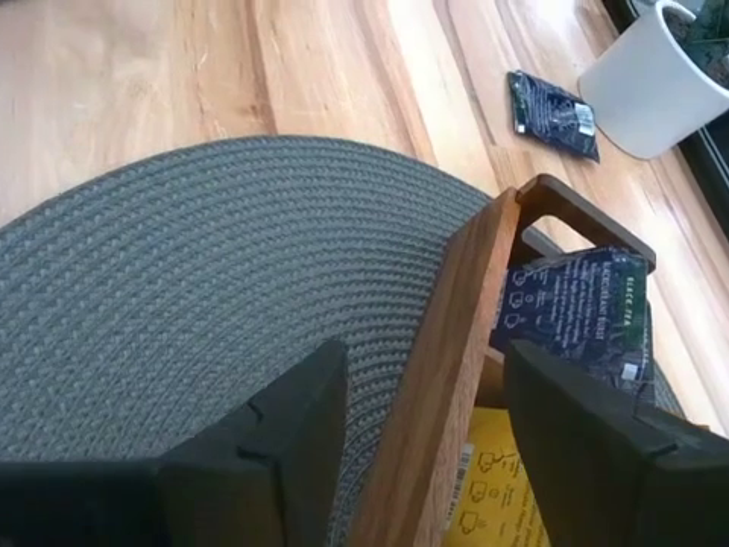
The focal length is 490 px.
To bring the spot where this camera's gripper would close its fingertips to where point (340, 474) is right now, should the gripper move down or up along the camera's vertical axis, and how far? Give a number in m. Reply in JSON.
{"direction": "down", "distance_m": 0.054}

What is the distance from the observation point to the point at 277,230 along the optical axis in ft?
0.696

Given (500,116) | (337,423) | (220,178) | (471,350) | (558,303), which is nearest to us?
(337,423)

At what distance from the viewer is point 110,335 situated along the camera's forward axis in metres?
0.166

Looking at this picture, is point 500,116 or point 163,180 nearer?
point 163,180

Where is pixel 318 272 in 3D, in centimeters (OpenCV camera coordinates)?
(-1.9, 0.0, 21.2)

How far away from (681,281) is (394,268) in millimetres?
240

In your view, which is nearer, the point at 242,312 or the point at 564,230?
the point at 242,312

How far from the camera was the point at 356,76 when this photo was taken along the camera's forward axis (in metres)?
0.279

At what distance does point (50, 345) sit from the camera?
158 millimetres

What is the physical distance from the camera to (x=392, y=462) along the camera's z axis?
16.9 cm

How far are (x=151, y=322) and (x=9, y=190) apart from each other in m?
0.066

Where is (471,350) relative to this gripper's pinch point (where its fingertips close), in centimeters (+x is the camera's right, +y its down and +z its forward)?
(2.1, 0.7, 5.9)

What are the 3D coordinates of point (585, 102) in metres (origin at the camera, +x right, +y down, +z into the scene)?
(0.167, -0.129, 0.364)

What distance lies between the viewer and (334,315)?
0.207 m

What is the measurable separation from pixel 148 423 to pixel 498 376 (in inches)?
4.67

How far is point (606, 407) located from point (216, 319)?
0.145 meters

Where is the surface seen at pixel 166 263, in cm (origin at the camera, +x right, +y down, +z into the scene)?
(-7.3, -0.4, 18.5)

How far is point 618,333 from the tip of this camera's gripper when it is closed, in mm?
96

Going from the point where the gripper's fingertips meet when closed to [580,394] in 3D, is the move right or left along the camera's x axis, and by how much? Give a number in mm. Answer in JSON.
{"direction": "right", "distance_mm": 19}

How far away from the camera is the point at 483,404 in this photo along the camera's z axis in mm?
184

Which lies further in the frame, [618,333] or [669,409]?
[669,409]

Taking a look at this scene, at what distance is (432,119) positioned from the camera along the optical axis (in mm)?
293

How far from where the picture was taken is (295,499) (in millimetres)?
64

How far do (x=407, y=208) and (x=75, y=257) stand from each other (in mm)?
147

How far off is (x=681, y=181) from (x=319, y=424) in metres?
0.447

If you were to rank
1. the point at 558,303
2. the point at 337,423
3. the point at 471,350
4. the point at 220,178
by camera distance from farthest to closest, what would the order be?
the point at 220,178, the point at 558,303, the point at 471,350, the point at 337,423
